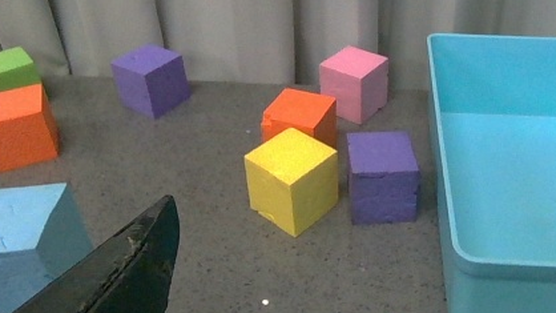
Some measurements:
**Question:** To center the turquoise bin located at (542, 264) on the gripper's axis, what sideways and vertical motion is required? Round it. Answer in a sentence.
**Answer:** To line the gripper up with the turquoise bin located at (542, 264) in its own frame, it should move 4 inches to the right and 7 inches down.

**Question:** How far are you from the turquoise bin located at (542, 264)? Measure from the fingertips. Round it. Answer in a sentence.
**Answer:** The distance from the fingertips to the turquoise bin located at (542, 264) is 10 inches.

